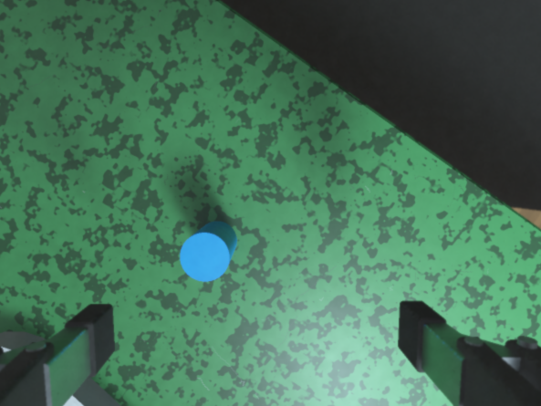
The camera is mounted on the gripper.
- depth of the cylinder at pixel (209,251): 6.2 inches
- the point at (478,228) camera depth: 8.0 inches
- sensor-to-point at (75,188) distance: 7.8 inches
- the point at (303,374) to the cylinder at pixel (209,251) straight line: 4.2 inches
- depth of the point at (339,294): 8.1 inches
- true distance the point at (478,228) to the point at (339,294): 3.5 inches
